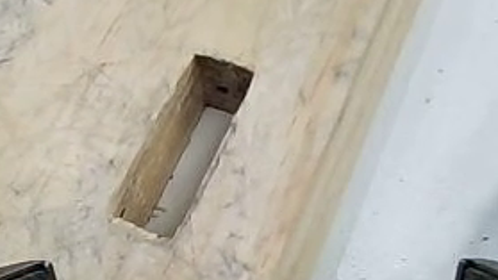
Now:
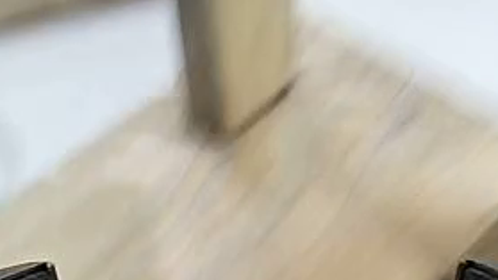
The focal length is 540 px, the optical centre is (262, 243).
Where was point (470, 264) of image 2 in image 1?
on the gripper
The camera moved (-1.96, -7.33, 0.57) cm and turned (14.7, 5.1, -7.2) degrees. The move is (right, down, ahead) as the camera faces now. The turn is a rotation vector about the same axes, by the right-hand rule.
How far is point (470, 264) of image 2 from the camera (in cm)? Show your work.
Same point in image 1: it moves with the camera, so can't triangulate
Depth by eye ≈ 10.0 cm
